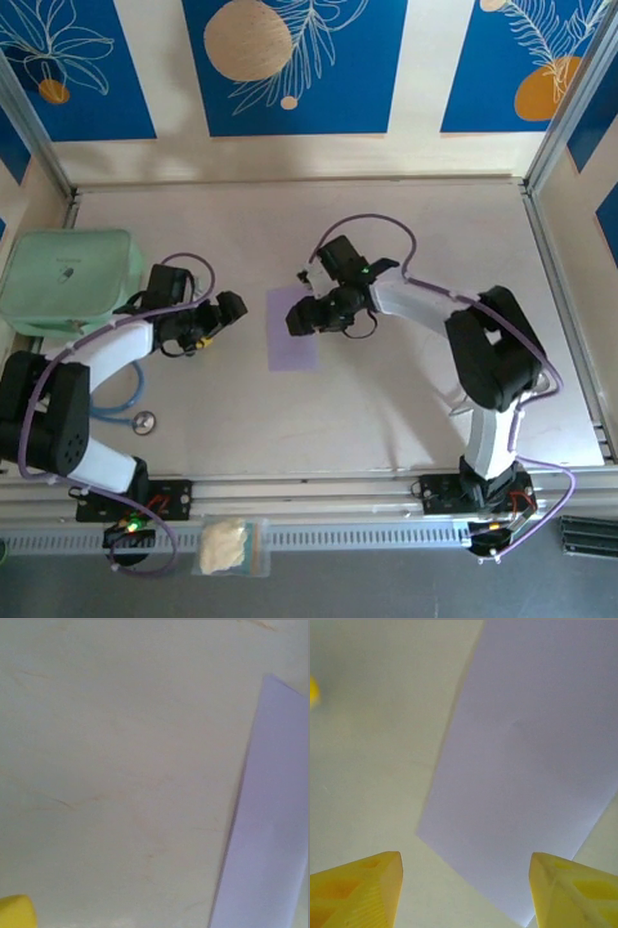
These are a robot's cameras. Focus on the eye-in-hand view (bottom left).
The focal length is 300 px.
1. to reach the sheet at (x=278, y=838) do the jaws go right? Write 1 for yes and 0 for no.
1
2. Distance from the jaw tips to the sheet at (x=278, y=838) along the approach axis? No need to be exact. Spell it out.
eleven centimetres
